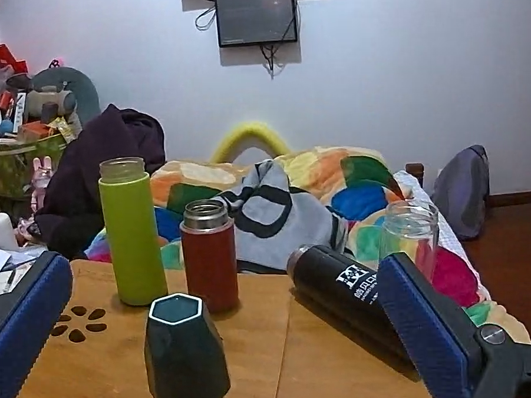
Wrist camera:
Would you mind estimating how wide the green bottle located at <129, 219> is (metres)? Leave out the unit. 0.059
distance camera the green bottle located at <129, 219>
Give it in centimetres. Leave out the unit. 40.3
